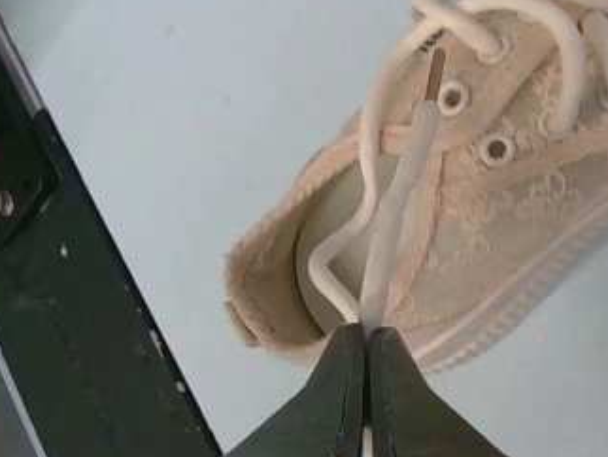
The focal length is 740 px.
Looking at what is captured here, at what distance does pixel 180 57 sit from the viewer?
35.5 centimetres

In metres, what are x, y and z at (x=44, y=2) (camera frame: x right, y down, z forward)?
(-0.140, -0.122, 0.419)

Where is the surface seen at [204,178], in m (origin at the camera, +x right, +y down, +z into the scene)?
(-0.045, -0.023, 0.348)

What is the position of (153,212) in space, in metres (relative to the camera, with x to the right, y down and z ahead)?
(-0.073, -0.008, 0.370)

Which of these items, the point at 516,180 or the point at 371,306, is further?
the point at 516,180

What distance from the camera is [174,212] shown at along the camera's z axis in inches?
14.23

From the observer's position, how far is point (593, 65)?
176 mm

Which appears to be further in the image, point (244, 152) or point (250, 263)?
point (244, 152)

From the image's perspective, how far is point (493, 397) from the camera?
0.261 meters

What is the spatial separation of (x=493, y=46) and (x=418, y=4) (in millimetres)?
23

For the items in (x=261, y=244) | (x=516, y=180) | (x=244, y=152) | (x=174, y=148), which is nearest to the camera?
(x=516, y=180)

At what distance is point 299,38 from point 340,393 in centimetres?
23.1

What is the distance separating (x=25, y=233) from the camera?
43.2 centimetres

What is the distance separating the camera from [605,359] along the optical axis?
235 millimetres

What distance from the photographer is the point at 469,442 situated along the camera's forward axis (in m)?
0.085

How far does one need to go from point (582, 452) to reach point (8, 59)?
0.371 metres

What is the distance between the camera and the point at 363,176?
207 millimetres

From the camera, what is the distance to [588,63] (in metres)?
0.176

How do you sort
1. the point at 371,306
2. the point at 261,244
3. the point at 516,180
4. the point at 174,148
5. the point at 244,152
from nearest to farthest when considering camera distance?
the point at 371,306 < the point at 516,180 < the point at 261,244 < the point at 244,152 < the point at 174,148

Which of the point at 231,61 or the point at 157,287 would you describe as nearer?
the point at 231,61

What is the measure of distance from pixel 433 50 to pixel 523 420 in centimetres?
13.7

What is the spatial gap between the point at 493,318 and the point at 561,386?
0.040m

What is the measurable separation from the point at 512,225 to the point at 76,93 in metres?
0.286
